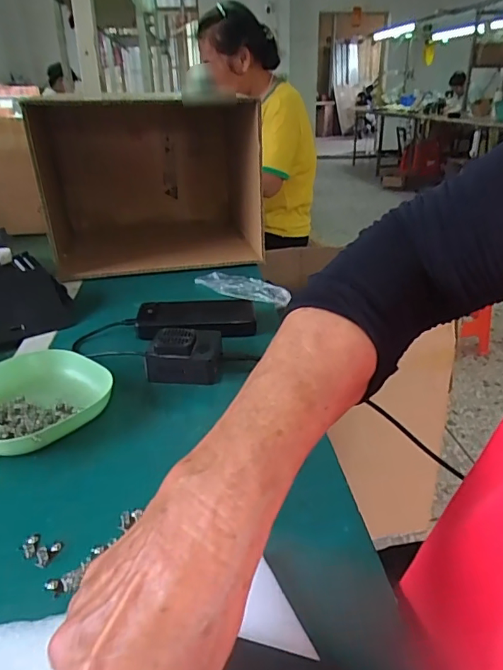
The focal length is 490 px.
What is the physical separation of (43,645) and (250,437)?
18.1 cm

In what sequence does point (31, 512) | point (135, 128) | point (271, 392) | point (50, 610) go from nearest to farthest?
1. point (271, 392)
2. point (50, 610)
3. point (31, 512)
4. point (135, 128)

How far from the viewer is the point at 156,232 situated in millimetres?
1121

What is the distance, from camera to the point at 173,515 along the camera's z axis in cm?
21.0

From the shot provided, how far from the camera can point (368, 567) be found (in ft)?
1.11

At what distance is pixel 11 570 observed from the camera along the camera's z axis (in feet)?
1.10

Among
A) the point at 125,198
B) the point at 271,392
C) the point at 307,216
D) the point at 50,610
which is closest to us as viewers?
the point at 271,392

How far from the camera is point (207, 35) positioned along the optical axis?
1.28 m

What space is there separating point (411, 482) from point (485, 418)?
0.49 metres

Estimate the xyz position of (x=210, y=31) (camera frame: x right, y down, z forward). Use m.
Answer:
(-0.108, -0.792, 1.283)

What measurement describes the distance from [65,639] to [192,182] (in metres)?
1.07

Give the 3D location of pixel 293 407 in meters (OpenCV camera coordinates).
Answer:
(0.020, 0.034, 0.233)

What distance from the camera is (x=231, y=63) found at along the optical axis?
1.39 metres

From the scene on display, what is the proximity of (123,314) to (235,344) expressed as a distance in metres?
0.18

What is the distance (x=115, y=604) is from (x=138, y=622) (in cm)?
1.4

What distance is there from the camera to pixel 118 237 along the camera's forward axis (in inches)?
43.85

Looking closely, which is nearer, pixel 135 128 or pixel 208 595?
pixel 208 595

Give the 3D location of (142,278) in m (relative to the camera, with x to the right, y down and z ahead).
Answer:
(-0.185, -0.095, 0.832)

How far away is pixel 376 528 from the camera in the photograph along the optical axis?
51.44 inches

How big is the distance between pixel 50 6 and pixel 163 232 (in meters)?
1.51

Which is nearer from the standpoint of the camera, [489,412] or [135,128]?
[135,128]

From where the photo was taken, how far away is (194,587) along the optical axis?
193 mm

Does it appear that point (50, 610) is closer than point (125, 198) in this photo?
Yes
